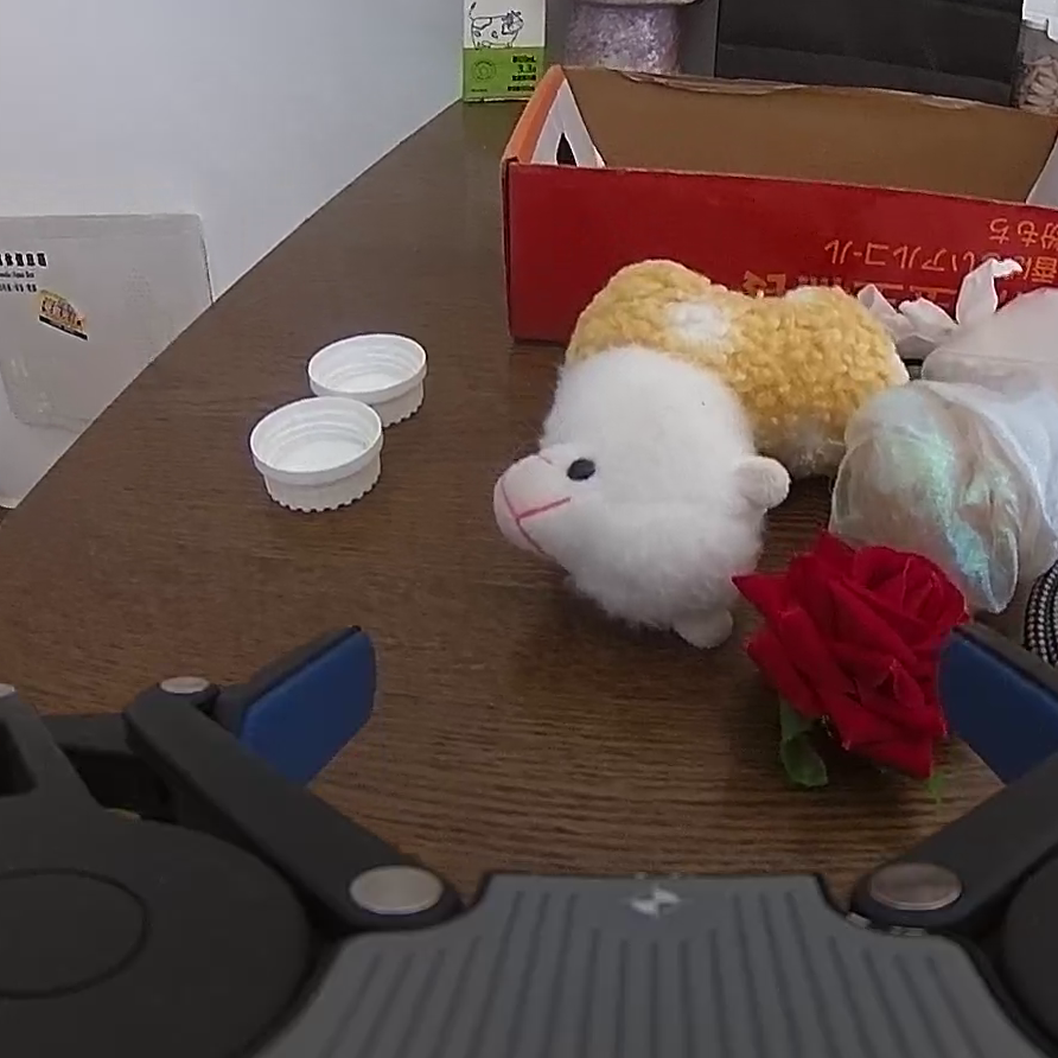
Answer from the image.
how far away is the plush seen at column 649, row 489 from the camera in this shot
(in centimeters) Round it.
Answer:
~20 cm
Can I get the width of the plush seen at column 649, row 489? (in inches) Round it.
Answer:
~2 in
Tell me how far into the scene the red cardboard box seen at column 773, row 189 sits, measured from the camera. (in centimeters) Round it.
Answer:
~31 cm
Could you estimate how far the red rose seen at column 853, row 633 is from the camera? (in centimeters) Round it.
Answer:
~17 cm
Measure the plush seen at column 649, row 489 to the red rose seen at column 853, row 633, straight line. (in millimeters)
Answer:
~55 mm
